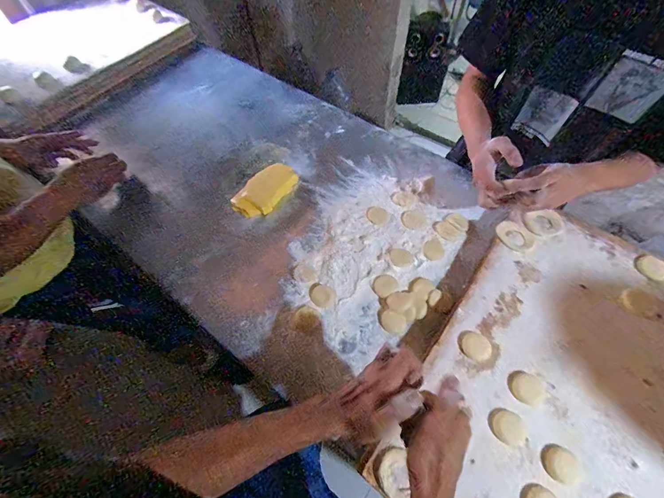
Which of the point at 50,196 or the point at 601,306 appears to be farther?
the point at 50,196

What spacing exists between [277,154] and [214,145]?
29.0 cm

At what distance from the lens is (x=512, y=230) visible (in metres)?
0.611

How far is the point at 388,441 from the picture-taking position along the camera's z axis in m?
0.438

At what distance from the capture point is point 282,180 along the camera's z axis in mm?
736

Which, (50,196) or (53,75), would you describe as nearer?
(50,196)

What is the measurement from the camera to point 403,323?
1.847 feet

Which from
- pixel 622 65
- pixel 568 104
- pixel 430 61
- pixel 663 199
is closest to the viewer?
pixel 622 65

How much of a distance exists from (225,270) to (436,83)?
205.0 cm

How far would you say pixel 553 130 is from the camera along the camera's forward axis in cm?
60.5

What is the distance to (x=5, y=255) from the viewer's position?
0.589 m

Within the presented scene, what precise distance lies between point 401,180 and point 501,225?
0.237 metres

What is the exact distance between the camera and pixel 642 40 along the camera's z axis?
18.87 inches

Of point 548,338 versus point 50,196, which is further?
point 50,196

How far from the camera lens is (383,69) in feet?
5.890

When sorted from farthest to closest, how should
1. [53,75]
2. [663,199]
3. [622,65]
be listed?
[663,199], [53,75], [622,65]

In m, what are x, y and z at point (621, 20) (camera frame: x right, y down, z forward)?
(0.439, -0.347, 0.486)

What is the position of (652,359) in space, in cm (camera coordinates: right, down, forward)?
(50.1, 17.3, 50.0)

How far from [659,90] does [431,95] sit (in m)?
1.815

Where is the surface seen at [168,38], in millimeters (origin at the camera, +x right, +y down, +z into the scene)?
(-530, -681, 1037)

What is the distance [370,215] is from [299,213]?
0.155 meters

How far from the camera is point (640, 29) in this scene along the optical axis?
18.76 inches

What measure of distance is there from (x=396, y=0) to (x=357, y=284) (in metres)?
1.539
